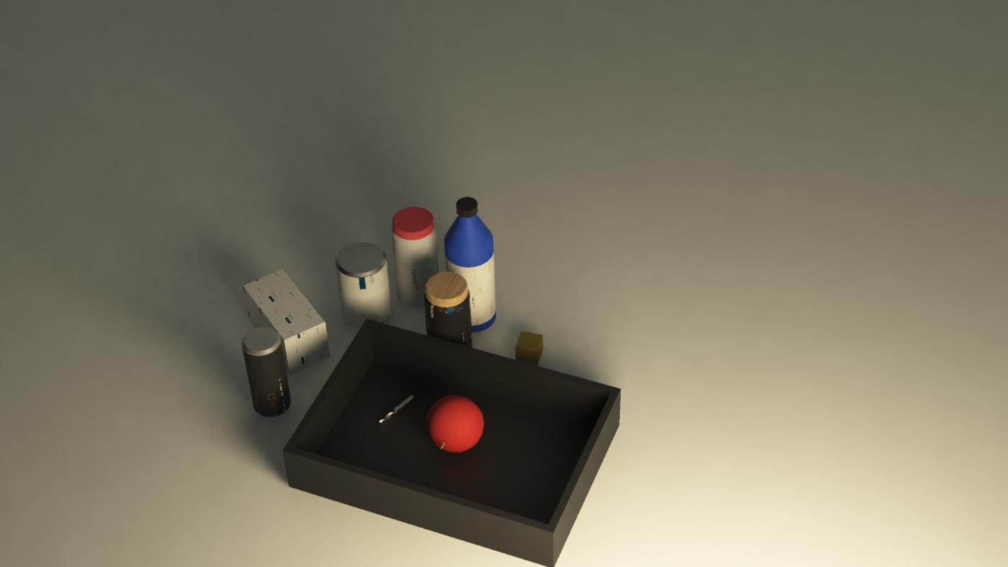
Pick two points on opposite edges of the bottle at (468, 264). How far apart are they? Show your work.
True span ≈ 6.8 cm
Endpoints: (446, 265), (494, 263)
Span in pixels = sqrt((494 - 446)^2 + (265 - 263)^2) = 48 px
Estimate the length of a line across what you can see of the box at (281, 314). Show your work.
True span ≈ 15.1 cm
Endpoints: (256, 280), (317, 362)
Span in pixels = sqrt((317 - 256)^2 + (362 - 280)^2) = 102 px
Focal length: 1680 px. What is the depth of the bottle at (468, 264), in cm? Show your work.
Depth = focal length * true span / span in pixels = 1680 * 6.8 / 48 = 238.0 cm
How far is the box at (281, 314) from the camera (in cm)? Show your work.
Depth = focal length * true span / span in pixels = 1680 * 15.1 / 102 = 248.7 cm
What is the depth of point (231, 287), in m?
2.54
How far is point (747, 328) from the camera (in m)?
2.45
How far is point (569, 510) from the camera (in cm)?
215.8
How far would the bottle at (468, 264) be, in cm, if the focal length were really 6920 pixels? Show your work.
Depth = focal length * true span / span in pixels = 6920 * 6.8 / 48 = 980.3 cm
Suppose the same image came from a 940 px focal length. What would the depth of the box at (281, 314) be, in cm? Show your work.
Depth = focal length * true span / span in pixels = 940 * 15.1 / 102 = 139.2 cm
